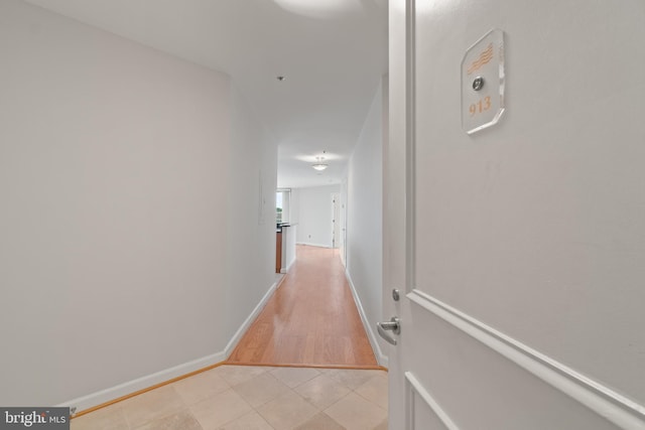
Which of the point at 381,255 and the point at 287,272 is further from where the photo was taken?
the point at 287,272

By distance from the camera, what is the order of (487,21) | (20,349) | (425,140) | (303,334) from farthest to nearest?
(303,334) → (20,349) → (425,140) → (487,21)

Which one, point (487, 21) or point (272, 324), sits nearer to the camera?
point (487, 21)

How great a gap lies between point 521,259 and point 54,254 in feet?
7.32

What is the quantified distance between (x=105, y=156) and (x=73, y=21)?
2.77 ft

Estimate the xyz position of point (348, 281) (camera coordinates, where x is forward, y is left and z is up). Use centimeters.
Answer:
(490, -52, -136)

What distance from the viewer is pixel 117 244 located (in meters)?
1.67

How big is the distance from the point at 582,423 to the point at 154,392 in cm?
230

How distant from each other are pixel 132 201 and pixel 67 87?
78 centimetres

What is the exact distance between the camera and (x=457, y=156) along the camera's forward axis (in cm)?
52

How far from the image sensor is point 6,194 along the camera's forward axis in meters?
1.33

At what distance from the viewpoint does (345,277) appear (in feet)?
17.4

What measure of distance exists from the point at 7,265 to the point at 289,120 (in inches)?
107

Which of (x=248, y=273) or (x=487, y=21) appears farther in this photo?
(x=248, y=273)

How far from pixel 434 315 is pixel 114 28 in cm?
246

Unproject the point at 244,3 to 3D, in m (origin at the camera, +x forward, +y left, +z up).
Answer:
(1.40, 0.46, 1.24)

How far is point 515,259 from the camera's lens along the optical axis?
0.38m

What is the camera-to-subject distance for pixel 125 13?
1486 mm

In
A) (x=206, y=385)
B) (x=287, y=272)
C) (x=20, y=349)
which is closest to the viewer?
(x=20, y=349)

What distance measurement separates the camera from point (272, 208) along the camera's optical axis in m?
3.96

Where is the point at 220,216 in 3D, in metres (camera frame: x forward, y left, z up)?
(2.12, 0.90, -0.01)

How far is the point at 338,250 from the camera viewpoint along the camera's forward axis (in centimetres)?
933

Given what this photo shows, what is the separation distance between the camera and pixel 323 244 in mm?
10016
